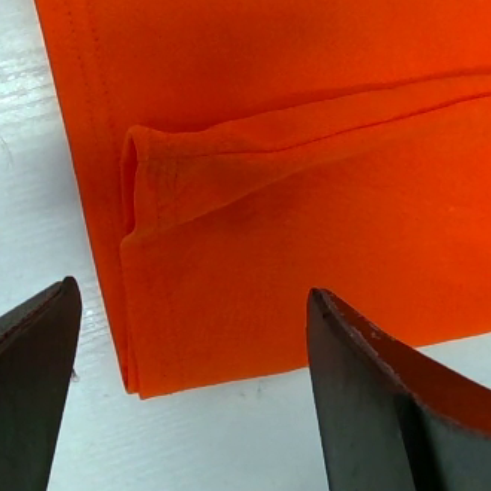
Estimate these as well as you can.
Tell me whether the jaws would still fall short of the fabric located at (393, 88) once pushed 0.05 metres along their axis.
Yes.
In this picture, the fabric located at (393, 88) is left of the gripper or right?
Right for the fabric located at (393, 88).
